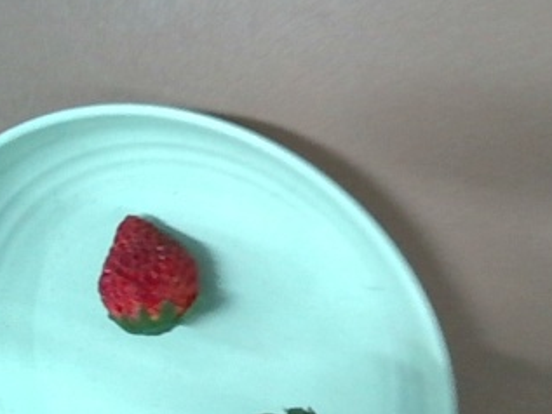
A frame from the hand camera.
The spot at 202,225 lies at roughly 23.1 centimetres from the camera.
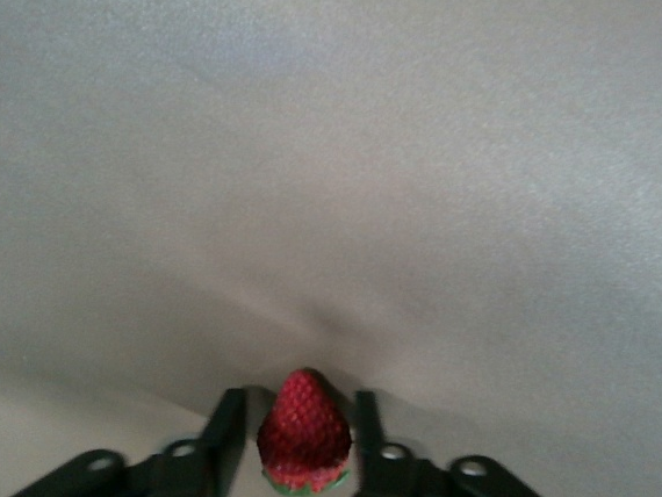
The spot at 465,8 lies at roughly 12.2 centimetres from the camera.
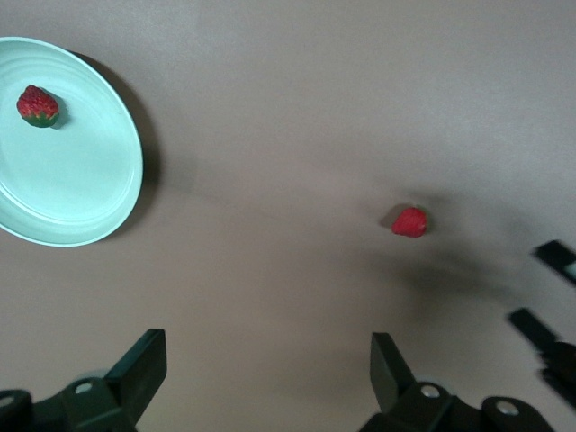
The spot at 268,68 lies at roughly 32.4 centimetres from the camera.
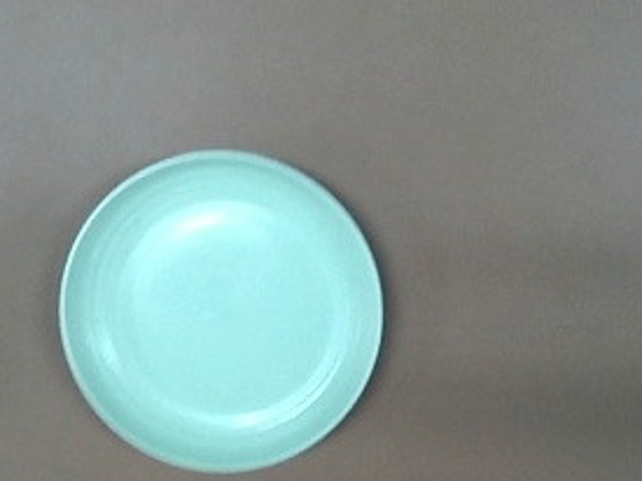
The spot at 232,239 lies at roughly 56.9 centimetres from the camera.
